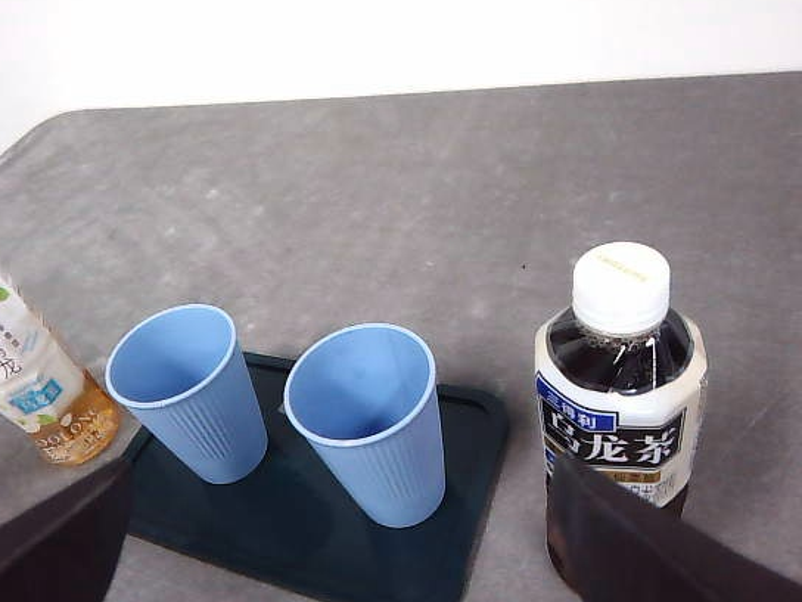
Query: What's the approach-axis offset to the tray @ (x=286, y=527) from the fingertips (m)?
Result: 0.238 metres
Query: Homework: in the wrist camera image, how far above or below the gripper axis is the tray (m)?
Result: down 0.202 metres
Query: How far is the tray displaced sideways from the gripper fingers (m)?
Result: left 0.035 metres
